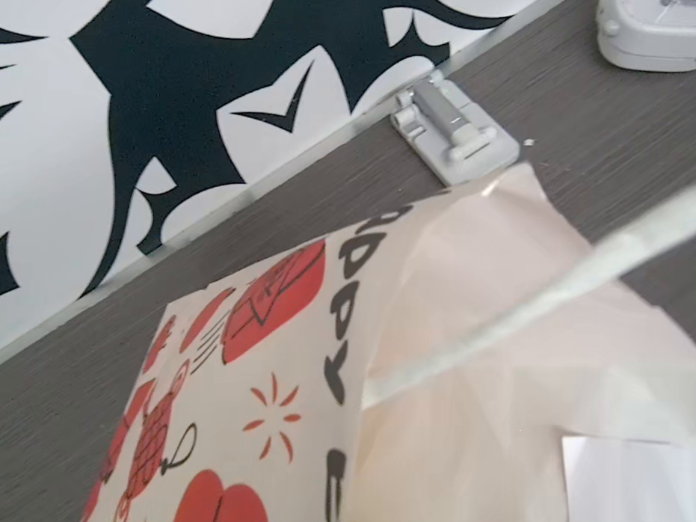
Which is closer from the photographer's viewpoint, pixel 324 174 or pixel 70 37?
pixel 70 37

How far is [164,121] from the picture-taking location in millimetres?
409

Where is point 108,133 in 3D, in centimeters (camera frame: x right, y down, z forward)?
(-18.9, -9.4, 39.0)

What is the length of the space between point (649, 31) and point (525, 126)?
10.8cm

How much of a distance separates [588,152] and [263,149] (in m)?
0.281

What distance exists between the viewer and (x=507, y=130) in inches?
17.39

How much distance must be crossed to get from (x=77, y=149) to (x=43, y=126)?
2.9 centimetres

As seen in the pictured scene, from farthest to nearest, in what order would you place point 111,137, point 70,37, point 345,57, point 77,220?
point 345,57
point 77,220
point 111,137
point 70,37

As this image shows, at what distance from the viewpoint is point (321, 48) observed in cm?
44.0

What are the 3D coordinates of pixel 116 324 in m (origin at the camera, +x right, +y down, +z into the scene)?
(-0.202, 0.052, 0.427)

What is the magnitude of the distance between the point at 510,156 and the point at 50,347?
0.422 m

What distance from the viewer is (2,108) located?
0.340 m

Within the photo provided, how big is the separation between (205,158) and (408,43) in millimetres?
217

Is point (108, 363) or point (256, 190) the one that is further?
point (256, 190)

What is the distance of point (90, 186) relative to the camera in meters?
0.410

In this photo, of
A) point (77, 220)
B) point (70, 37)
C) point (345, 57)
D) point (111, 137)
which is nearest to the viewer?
point (70, 37)

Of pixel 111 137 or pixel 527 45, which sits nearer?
pixel 111 137

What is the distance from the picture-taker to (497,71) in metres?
0.475

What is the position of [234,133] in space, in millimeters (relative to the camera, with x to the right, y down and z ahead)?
(-102, -107, 450)

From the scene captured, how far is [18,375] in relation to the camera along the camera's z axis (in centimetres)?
42.1

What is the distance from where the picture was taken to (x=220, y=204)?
1.610ft

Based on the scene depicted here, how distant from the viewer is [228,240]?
445 millimetres

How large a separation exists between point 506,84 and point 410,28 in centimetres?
10.1
